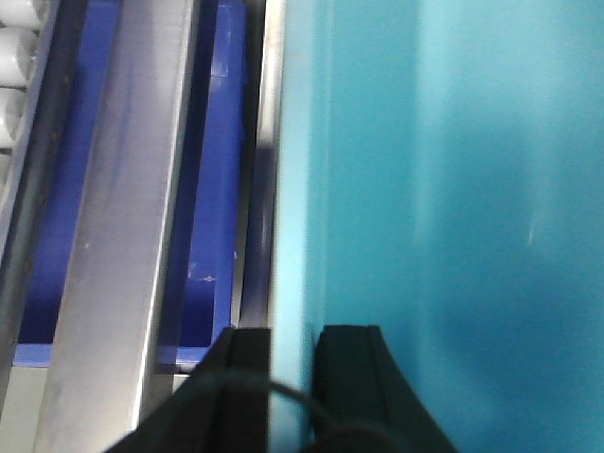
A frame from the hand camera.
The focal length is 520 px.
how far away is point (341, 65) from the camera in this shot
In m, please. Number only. 0.183
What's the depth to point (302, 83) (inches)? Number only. 4.1
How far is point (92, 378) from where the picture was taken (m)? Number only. 0.188
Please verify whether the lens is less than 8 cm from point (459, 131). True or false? false
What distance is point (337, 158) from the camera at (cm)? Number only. 18.8
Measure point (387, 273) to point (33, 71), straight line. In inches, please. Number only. 7.9
